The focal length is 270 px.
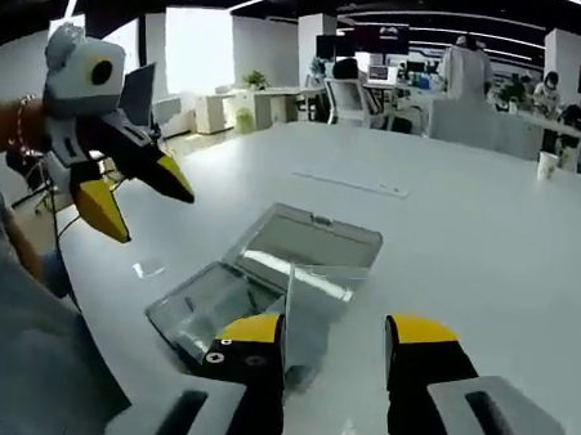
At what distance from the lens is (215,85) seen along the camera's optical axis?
15.385ft

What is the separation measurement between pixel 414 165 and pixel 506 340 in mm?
594

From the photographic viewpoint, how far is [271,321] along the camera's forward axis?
104mm

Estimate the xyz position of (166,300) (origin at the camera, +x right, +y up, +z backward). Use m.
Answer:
(-0.140, -0.094, -0.274)

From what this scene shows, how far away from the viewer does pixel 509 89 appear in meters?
2.059

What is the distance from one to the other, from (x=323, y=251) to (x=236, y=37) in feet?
18.859

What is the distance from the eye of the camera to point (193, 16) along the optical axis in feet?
12.286

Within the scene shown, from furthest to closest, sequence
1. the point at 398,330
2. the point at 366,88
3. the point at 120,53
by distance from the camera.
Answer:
the point at 366,88 → the point at 120,53 → the point at 398,330

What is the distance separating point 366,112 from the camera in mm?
2149

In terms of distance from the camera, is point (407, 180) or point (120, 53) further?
point (407, 180)

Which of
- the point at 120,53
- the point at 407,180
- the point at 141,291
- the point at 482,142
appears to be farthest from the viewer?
the point at 482,142

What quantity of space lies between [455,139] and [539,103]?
291.6 centimetres

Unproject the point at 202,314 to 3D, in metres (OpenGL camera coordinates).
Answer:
(-0.090, -0.098, -0.252)

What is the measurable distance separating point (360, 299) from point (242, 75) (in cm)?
570.5

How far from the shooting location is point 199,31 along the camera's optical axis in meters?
3.968

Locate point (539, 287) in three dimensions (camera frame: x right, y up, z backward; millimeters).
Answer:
(350, -114, -259)

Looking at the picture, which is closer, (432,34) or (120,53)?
(120,53)

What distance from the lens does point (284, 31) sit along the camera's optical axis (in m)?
5.377

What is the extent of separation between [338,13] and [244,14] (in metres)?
2.253

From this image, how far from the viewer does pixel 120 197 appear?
638 millimetres

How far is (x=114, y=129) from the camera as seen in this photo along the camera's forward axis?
0.201 meters

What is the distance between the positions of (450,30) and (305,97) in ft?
12.707

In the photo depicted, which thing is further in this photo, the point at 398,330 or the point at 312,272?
the point at 312,272
